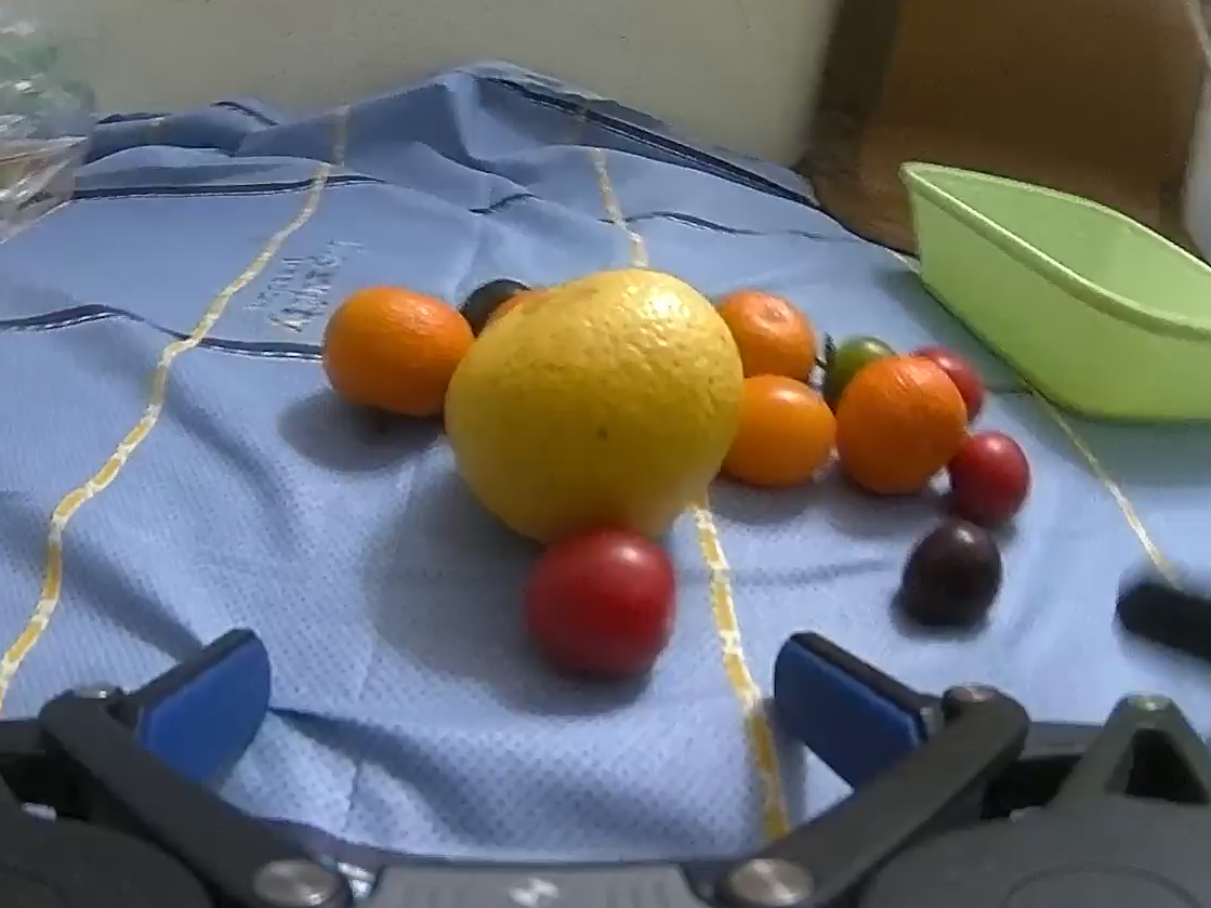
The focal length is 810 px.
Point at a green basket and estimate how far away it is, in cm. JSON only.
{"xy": [1105, 314], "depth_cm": 23.0}
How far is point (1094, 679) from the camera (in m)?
0.166
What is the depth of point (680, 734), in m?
0.147
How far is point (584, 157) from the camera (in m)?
0.437
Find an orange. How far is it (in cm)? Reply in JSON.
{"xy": [390, 349], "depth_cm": 20.7}
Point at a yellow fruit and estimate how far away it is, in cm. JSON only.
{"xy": [594, 407], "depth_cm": 16.5}
